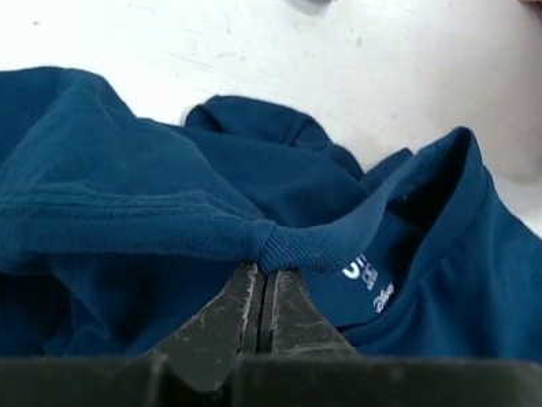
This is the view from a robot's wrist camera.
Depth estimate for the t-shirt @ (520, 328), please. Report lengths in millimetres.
251 millimetres

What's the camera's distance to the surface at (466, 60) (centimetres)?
37.9 centimetres

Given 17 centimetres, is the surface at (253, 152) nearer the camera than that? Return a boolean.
false

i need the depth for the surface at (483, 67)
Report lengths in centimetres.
38.4 centimetres

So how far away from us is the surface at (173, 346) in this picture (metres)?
0.086 metres

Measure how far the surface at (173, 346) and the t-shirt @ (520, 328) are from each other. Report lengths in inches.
8.5 inches

